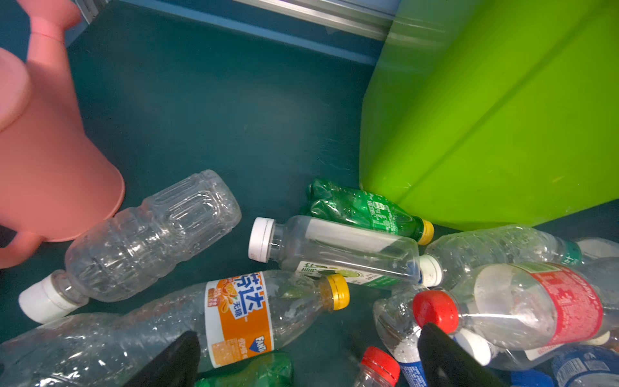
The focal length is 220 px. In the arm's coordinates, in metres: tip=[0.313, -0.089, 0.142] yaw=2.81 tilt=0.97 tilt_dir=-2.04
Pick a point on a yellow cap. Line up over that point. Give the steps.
Yellow cap: pixel (338, 284)
Where the gripper would land: (281, 335)
Error right in the image ~ 0.051 m
Error up in the image ~ 0.037 m
Image right, in the arm's axes = (cos(yaw), sin(yaw)) = (cos(2.81), sin(2.81)) = (-0.946, 0.326)
Image up, in the arm's axes = (-sin(yaw), cos(yaw)) = (-0.326, -0.946)
Move = error right * image right + error up * image up = 0.051 * (-0.946, 0.326) + 0.037 * (-0.326, -0.946) = (-0.060, -0.018) m
New position = tip + move = (0.313, -0.089) + (-0.060, -0.018) = (0.253, -0.107) m
Distance to move = sqrt((-0.060)**2 + (-0.018)**2) = 0.063 m
Lined up before moving (within 0.02 m)? 0.063 >= 0.02, so no
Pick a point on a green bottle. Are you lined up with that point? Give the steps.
Green bottle: pixel (349, 206)
Where the gripper would land: (281, 335)
Error right in the image ~ 0.068 m
Error up in the image ~ 0.111 m
Image right, in the arm's axes = (cos(yaw), sin(yaw)) = (cos(2.81), sin(2.81)) = (-0.946, 0.326)
Image up, in the arm's axes = (-sin(yaw), cos(yaw)) = (-0.326, -0.946)
Move = error right * image right + error up * image up = 0.068 * (-0.946, 0.326) + 0.111 * (-0.326, -0.946) = (-0.101, -0.083) m
New position = tip + move = (0.313, -0.089) + (-0.101, -0.083) = (0.212, -0.172) m
Distance to move = sqrt((-0.101)**2 + (-0.083)**2) = 0.131 m
Lined up (within 0.02 m)? 0.131 >= 0.02, so no
